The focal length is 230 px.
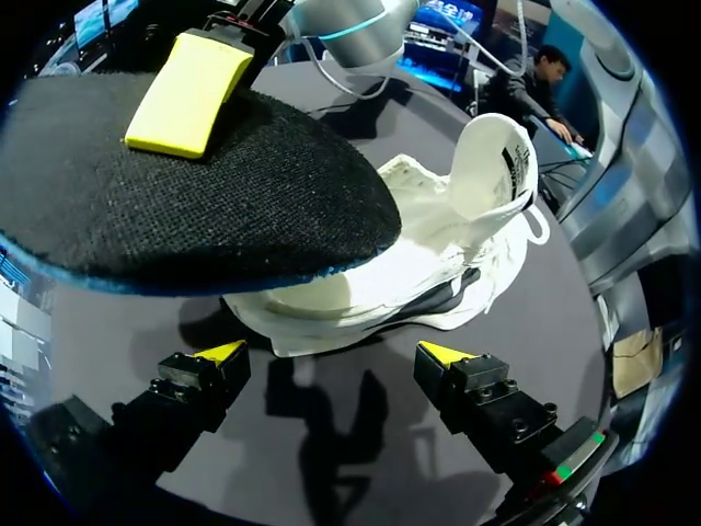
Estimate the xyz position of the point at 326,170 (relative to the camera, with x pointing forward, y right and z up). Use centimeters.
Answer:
(7.1, -0.5, 3.0)

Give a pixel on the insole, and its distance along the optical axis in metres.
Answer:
(165, 209), 0.035 metres

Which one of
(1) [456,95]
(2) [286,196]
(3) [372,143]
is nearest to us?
(2) [286,196]

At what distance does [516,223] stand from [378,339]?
0.177m

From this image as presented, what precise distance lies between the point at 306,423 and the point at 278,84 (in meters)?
0.681

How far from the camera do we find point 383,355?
0.188 metres

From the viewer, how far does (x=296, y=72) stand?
0.511 metres

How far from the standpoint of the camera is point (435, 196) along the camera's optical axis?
14.5cm

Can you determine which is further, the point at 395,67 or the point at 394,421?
the point at 395,67

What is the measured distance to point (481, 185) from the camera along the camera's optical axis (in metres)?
0.112

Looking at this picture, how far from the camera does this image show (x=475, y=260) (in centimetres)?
12.8

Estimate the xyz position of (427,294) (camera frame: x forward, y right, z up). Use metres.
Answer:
(0.126, 0.048, -0.018)

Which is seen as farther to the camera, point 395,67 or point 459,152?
point 395,67

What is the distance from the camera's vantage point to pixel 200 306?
19.7cm

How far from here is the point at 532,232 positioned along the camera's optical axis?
0.264m

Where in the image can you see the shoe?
(438,252)

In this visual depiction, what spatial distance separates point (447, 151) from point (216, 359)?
410 mm

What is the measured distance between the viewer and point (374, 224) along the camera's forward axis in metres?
0.075

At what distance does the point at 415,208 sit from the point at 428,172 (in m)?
0.030
